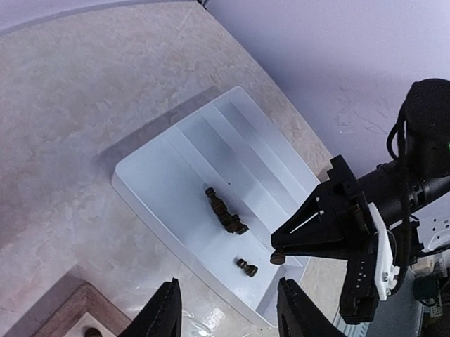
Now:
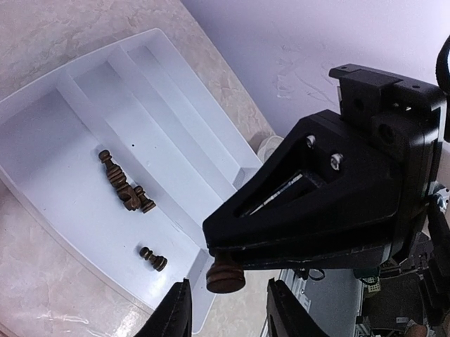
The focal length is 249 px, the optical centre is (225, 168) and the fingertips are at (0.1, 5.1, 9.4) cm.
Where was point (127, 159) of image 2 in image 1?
[227, 194]
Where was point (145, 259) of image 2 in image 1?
[241, 268]
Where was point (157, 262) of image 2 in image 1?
[250, 270]
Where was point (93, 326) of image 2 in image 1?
[197, 319]
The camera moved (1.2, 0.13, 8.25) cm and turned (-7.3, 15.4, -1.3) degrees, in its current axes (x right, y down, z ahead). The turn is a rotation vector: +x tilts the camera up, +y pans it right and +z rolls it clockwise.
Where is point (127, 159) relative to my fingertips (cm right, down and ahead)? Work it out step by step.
Same point in image 1: (227, 194)
Lens distortion: too large to triangulate
Estimated depth ≈ 22.6 cm
Right of the camera ≈ -9.4 cm
Down from the camera ≈ -0.9 cm
Offset = (right, down, depth) − fingertips = (-9.4, -0.9, 22.6) − (0.1, 5.1, 9.4) = (-9.5, -6.0, 13.2) cm
Between the fingers? no
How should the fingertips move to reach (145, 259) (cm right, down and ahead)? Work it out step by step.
Same point in image 1: (241, 268)
Lens distortion: too large to triangulate
Estimated depth ≈ 22.1 cm
Right of the camera ≈ -7.7 cm
Down from the camera ≈ 8.7 cm
Offset = (right, down, depth) − fingertips = (-7.7, 8.7, 22.1) − (0.1, 5.1, 9.4) = (-7.8, 3.6, 12.7) cm
Between the fingers? no
